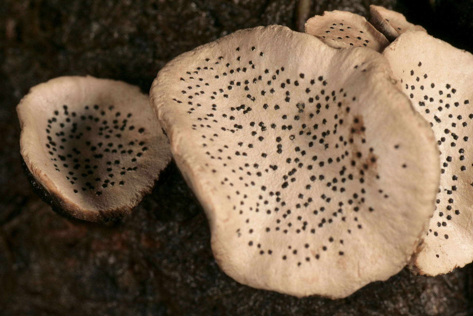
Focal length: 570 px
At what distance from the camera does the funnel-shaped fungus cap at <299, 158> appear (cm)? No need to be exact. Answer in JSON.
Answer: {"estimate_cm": 2}
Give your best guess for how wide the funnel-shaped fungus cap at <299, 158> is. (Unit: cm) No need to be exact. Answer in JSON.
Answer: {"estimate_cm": 1}
